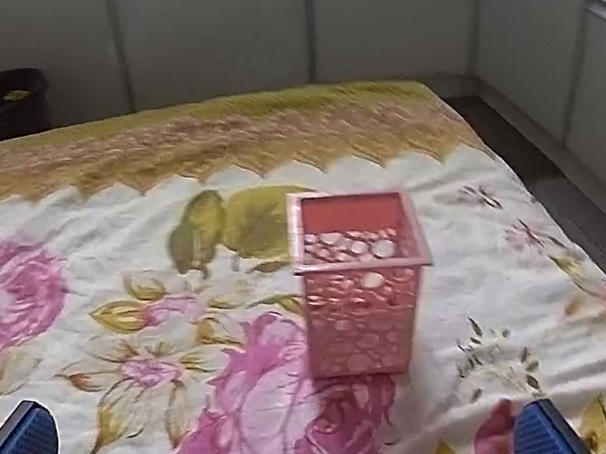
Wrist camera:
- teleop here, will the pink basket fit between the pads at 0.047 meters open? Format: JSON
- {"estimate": false}
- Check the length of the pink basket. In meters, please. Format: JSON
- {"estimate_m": 0.12}
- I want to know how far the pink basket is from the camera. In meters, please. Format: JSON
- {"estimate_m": 0.33}
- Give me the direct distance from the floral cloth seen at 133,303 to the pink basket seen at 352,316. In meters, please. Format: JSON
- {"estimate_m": 0.19}
